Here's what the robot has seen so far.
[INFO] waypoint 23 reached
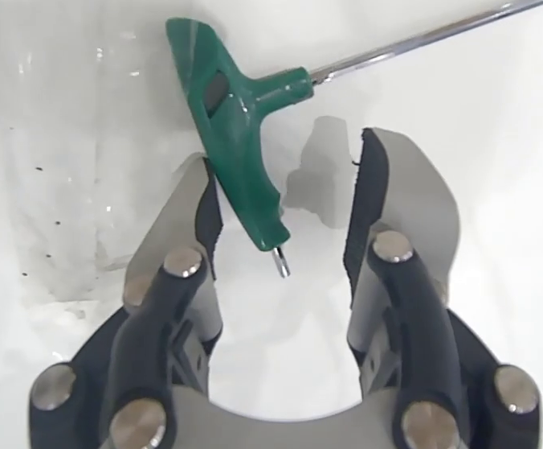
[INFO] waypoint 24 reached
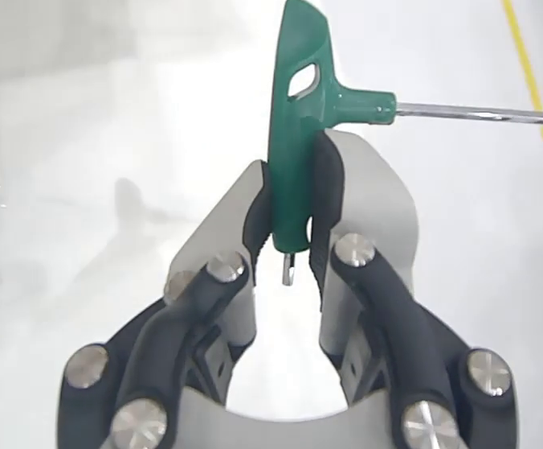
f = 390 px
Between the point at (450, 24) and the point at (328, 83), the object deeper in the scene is the point at (450, 24).
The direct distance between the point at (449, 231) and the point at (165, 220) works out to 130.5 cm.
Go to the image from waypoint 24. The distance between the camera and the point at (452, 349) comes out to 7.6 cm.
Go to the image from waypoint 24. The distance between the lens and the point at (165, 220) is 31.6 cm.
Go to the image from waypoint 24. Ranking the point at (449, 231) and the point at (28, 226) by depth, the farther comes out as the point at (449, 231).
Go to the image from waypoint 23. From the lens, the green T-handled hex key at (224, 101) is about 10.6 cm away.
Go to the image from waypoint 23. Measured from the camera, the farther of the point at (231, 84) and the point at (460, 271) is the point at (460, 271).
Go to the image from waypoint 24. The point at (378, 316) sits 7.7 cm from the camera.
